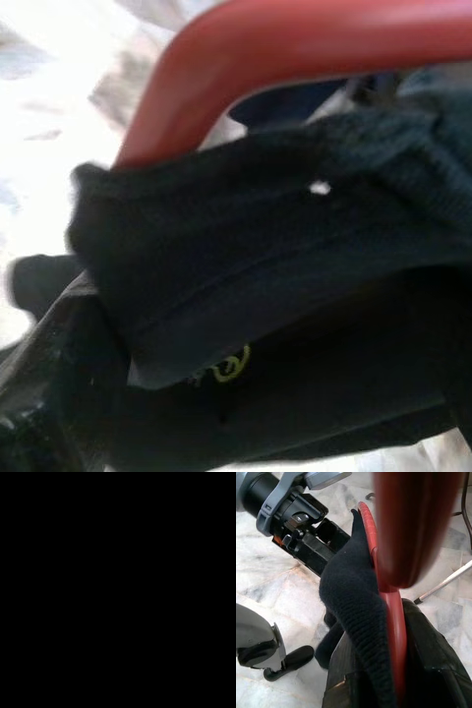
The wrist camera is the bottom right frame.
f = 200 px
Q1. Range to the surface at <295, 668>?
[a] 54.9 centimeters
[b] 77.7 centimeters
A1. [b] 77.7 centimeters

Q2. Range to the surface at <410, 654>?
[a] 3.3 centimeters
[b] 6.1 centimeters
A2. [b] 6.1 centimeters

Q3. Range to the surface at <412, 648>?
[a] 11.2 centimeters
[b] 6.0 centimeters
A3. [b] 6.0 centimeters

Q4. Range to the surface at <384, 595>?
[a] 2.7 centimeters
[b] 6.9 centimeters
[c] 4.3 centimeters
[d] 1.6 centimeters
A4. [b] 6.9 centimeters

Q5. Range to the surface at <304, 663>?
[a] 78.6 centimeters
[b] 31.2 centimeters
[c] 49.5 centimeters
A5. [a] 78.6 centimeters

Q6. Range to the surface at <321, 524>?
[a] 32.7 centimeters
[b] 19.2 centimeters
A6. [b] 19.2 centimeters

